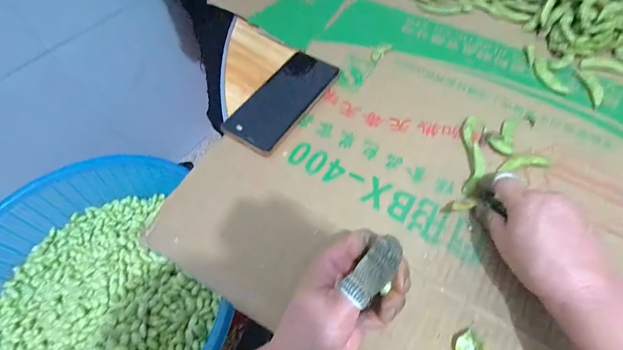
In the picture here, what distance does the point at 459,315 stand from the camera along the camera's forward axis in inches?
11.42

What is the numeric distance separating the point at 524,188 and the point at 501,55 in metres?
0.264

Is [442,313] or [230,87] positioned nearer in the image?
[442,313]

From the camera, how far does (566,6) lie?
456mm

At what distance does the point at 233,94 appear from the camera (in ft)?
1.441

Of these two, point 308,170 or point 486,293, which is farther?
point 308,170

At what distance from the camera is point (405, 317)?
290mm

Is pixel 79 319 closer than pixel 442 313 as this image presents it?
No

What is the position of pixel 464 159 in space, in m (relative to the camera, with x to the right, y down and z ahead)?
(0.176, -0.018, 0.372)

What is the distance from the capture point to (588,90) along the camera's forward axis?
16.33 inches

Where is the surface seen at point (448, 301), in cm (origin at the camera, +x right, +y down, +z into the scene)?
(12.5, 11.5, 29.7)

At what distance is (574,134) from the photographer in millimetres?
385

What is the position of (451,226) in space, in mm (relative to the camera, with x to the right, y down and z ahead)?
(145, 53, 335)

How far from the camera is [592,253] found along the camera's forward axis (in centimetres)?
24.3

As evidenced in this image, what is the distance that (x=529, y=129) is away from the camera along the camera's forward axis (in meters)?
0.391

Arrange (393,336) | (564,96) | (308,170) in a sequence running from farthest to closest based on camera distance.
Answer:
(564,96) → (308,170) → (393,336)

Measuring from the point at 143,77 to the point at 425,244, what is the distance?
1.030 meters

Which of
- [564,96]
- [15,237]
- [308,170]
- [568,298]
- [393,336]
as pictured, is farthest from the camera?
[15,237]

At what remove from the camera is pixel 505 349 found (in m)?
0.274

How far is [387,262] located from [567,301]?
0.133 metres

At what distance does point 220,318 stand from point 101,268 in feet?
0.624

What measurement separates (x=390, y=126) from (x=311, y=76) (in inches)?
4.91

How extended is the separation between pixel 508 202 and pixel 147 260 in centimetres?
45.0
